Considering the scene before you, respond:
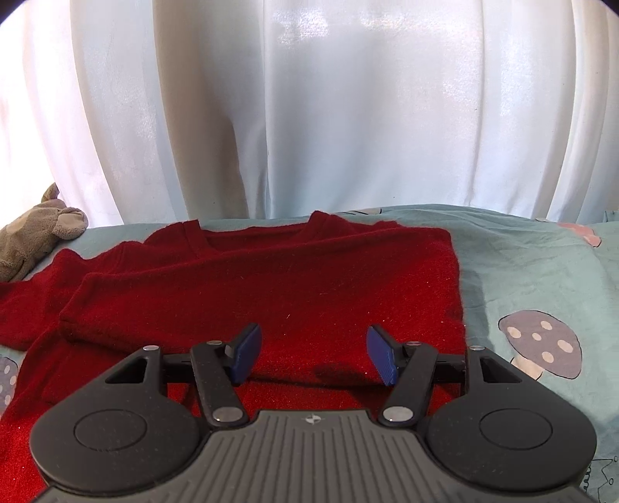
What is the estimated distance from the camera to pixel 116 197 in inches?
18.25

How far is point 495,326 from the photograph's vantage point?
21.3 cm

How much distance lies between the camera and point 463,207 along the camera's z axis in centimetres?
40.1

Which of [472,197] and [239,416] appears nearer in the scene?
[239,416]

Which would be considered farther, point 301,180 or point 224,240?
point 301,180

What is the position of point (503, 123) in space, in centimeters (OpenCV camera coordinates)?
(27.0, -19.9, 31.3)

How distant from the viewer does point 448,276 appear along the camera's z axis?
23.6 centimetres

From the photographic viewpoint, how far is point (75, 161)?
427 mm

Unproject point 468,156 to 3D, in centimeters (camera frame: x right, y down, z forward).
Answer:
(22.6, -15.7, 36.2)

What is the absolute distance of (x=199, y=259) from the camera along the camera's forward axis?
31.5 cm

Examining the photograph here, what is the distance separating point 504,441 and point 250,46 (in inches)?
17.15

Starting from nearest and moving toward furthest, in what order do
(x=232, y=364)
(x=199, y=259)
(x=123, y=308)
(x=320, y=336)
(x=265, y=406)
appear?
(x=232, y=364)
(x=265, y=406)
(x=320, y=336)
(x=123, y=308)
(x=199, y=259)

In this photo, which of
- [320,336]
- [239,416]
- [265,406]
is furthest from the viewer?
[320,336]

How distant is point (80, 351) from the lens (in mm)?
207

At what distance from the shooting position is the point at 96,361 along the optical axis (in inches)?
7.92

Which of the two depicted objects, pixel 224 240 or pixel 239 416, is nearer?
pixel 239 416

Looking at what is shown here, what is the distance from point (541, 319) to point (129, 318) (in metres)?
0.398

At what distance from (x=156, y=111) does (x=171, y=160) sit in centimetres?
8.8

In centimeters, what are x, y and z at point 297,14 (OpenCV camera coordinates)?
(-2.1, -31.5, 26.6)

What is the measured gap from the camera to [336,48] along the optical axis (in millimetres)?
296

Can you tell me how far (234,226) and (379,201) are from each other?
224 mm

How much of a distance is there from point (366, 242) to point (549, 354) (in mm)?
217

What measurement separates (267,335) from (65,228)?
529 mm
